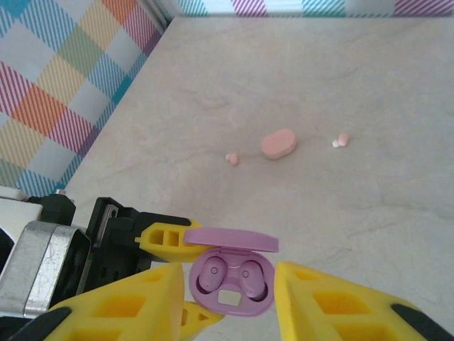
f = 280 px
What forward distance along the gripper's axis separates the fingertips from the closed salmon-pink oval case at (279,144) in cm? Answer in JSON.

{"estimate_cm": 37}

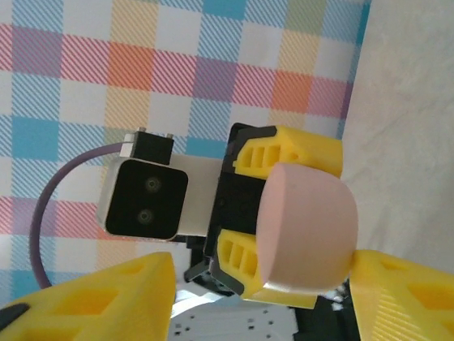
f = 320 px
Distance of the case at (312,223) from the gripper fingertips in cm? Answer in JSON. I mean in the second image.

{"estimate_cm": 2}

